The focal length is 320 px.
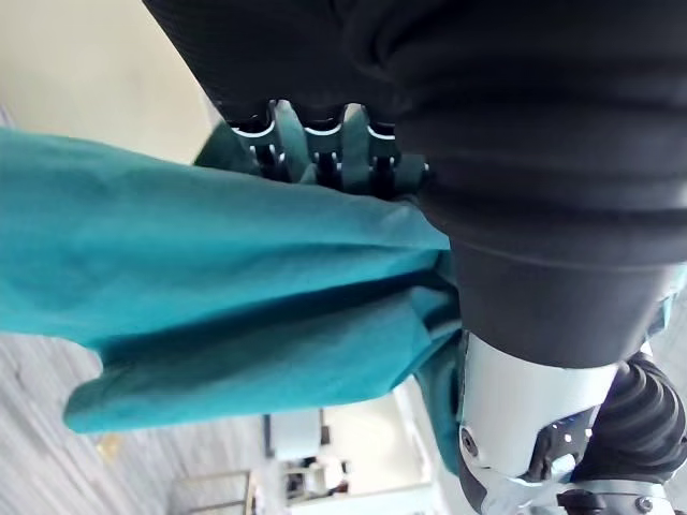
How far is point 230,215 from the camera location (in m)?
0.094

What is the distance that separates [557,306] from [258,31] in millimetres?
82

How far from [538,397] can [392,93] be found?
3.56 inches

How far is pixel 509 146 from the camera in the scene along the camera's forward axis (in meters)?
0.052

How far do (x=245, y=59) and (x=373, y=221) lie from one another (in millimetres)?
54

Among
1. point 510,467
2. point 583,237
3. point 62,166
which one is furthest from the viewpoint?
point 510,467

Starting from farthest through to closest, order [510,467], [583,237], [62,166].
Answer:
1. [510,467]
2. [62,166]
3. [583,237]

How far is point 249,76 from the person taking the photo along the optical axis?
0.077 metres

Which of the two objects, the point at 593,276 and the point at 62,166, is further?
the point at 62,166

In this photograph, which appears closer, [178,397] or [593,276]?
[593,276]

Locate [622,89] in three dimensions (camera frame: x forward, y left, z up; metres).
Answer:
(0.043, -0.036, 0.024)

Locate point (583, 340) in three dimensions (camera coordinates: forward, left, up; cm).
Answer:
(7.3, -5.2, -1.6)

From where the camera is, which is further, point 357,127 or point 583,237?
point 357,127

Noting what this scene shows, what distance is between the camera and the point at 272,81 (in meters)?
0.079

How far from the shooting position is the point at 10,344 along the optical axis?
953mm

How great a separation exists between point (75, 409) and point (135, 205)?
80 millimetres

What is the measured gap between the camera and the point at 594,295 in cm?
6.4

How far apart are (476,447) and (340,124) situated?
0.121m

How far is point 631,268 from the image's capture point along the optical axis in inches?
2.25

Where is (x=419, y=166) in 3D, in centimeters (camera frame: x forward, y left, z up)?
(10.7, -2.2, 3.3)

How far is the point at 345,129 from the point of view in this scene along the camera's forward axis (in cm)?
10.6

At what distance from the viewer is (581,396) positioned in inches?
3.56
